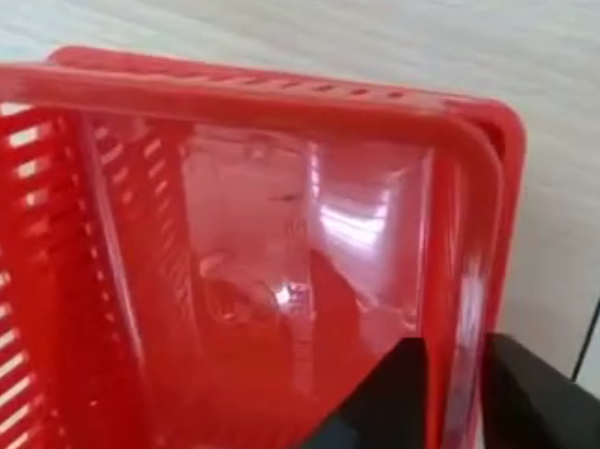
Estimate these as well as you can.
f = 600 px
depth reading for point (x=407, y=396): 7.7 cm
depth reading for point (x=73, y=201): 17.6 cm
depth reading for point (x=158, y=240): 18.7 cm
